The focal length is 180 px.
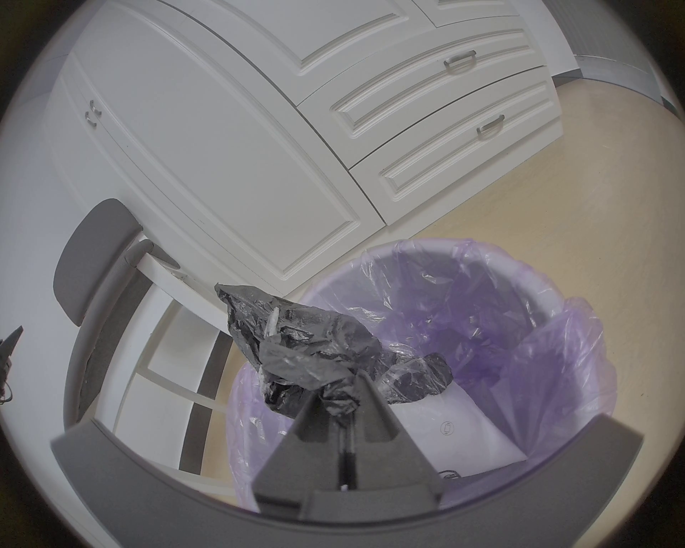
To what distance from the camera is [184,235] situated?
444 millimetres

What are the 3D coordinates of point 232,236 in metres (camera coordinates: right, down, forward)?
(-0.310, -0.107, 0.469)

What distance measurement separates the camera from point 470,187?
43.4cm

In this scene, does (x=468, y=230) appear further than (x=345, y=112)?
Yes

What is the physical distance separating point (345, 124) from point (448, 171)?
28.1 cm

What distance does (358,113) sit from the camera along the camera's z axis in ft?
1.045

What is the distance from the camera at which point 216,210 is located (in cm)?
41.8

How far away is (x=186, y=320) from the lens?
0.755 meters

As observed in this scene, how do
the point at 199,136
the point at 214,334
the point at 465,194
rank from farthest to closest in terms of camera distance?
1. the point at 214,334
2. the point at 465,194
3. the point at 199,136

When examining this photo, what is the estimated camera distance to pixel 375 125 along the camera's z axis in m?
0.335

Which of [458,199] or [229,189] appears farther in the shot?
[458,199]

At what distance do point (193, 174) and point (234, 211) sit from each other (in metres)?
0.148

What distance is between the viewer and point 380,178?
41.1 cm

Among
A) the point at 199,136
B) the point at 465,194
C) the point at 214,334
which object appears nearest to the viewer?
the point at 199,136

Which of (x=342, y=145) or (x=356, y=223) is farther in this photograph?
(x=356, y=223)

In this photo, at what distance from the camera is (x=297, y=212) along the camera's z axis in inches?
17.72

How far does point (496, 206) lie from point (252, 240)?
66.5 centimetres

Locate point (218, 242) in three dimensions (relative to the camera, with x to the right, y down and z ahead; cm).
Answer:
(-36.0, -9.3, 47.3)

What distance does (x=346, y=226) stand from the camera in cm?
48.6

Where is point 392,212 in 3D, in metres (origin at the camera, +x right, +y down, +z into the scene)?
(0.131, -0.163, 0.465)

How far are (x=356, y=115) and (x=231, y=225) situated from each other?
411mm

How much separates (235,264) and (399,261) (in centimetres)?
53.7

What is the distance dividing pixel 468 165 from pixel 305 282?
59.1cm
